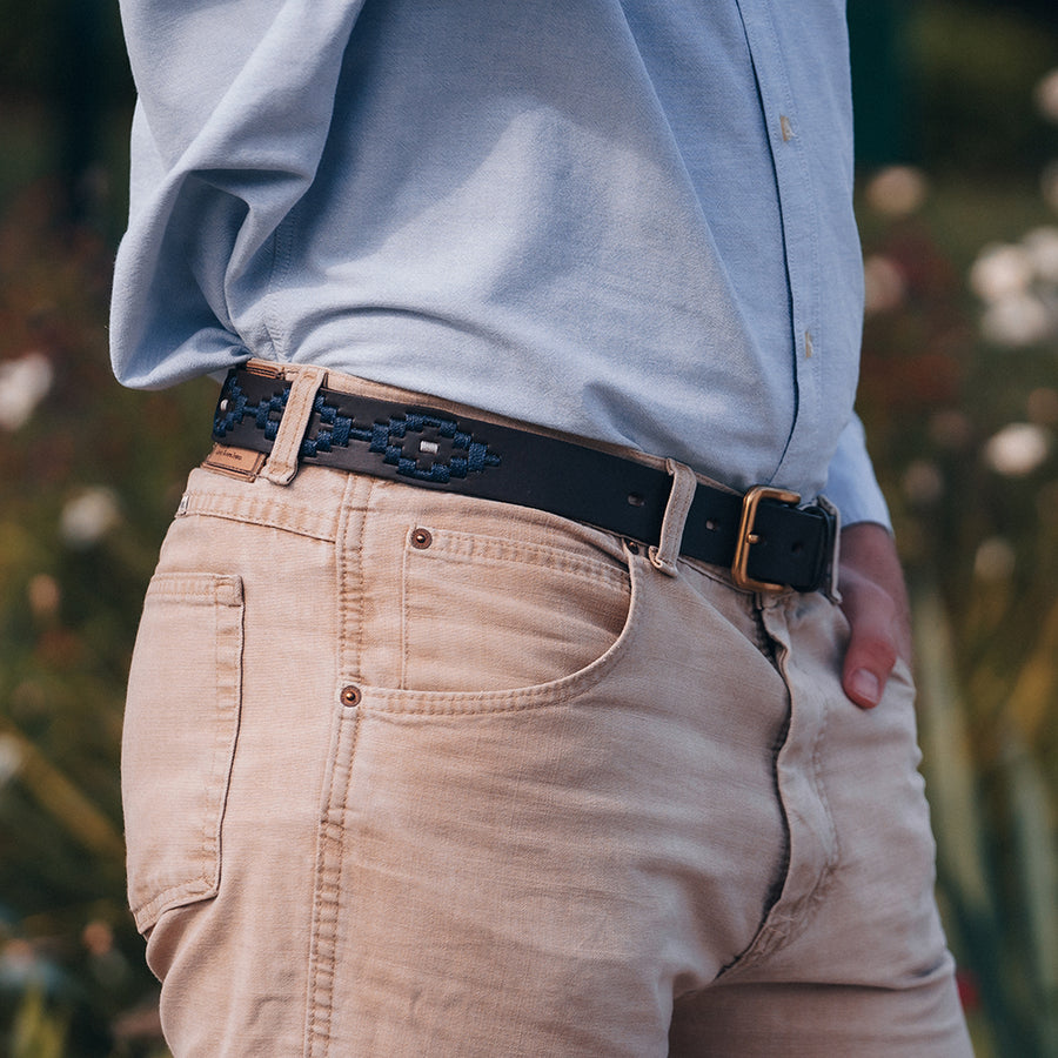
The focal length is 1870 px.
Euclidean distance the belt buckle located at (752,536) to the belt loop located at (674,517) ... 5.7 cm
distance camera to the belt loop located at (674,517) ... 87.0 cm
the belt loop located at (674,517) physical width ... 1.0 cm
the belt loop located at (674,517) estimated length ... 5.1 cm
the belt buckle located at (752,536) long side ... 5.0 cm
